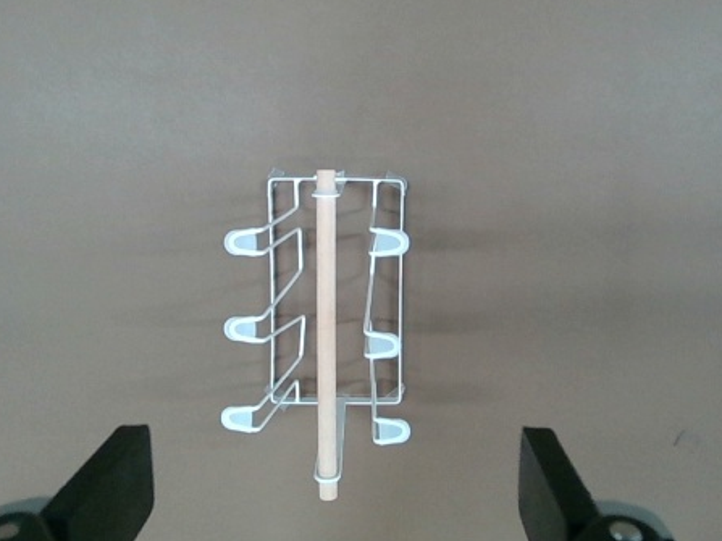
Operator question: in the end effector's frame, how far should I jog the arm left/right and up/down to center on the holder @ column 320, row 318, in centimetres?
left by 3 centimetres, down by 3 centimetres
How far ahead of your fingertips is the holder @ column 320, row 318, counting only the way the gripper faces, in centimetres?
29 centimetres
